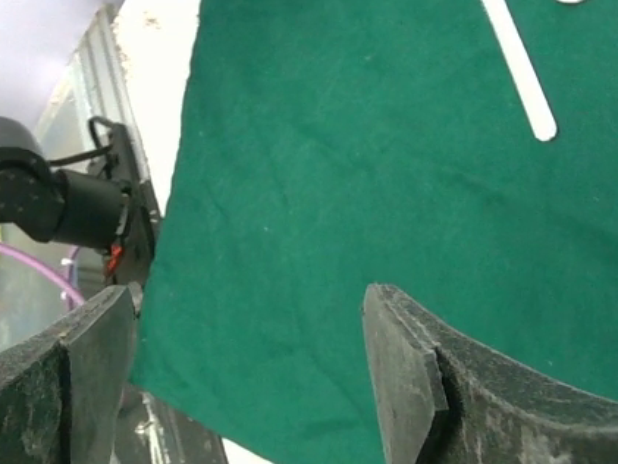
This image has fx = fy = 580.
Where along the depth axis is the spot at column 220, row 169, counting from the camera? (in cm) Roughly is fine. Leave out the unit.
40
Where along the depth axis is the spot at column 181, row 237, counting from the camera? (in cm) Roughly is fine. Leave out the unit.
42
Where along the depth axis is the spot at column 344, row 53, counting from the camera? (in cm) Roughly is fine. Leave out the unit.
34
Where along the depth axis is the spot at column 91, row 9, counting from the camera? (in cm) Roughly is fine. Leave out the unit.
65
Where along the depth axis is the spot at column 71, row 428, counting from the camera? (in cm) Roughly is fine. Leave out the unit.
10
